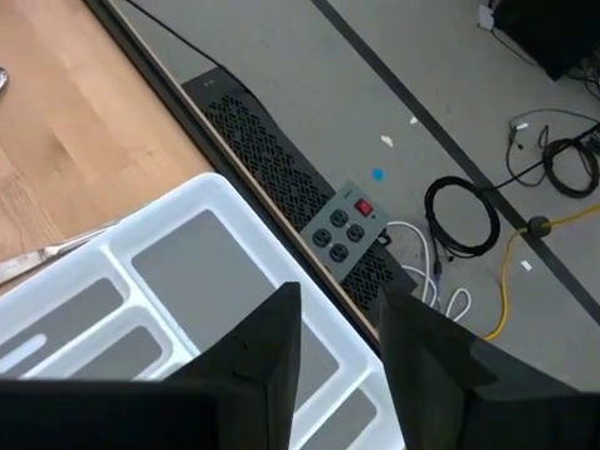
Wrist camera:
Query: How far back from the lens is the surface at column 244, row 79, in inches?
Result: roughly 61.4 inches
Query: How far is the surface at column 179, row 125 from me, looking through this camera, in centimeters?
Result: roughly 45.0 centimeters
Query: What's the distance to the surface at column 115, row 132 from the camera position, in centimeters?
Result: roughly 42.9 centimeters
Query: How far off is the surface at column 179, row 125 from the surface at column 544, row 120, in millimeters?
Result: roughly 1963 millimeters
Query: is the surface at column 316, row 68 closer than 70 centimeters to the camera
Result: no
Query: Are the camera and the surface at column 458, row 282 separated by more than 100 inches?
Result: no
